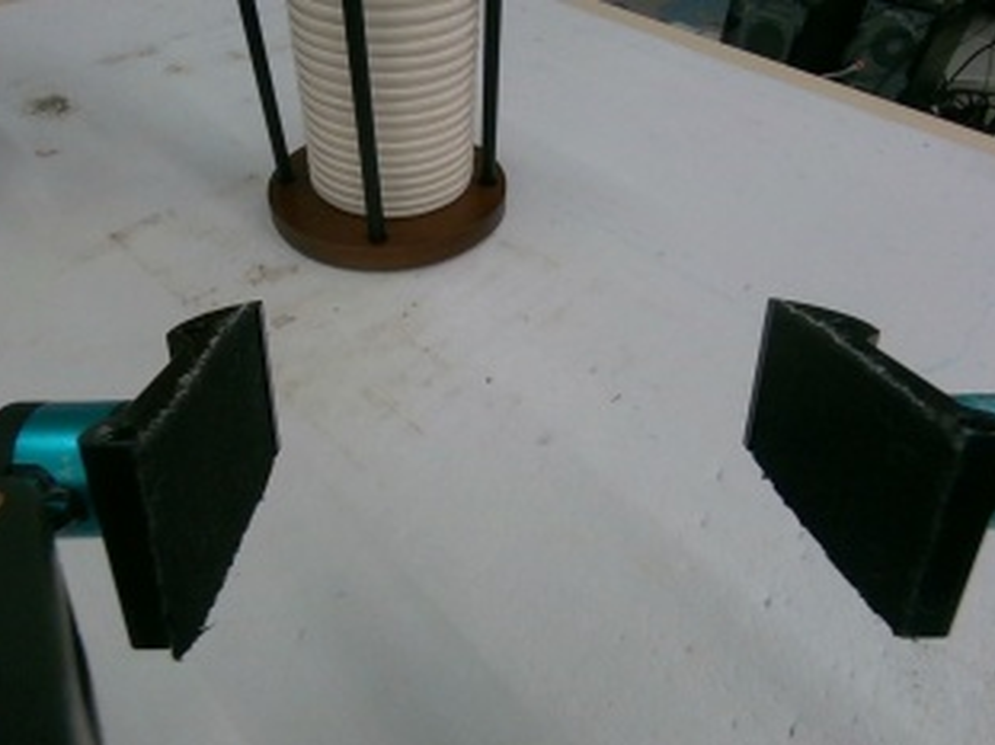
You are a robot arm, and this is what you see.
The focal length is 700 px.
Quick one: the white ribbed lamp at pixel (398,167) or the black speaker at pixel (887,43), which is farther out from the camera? The black speaker.
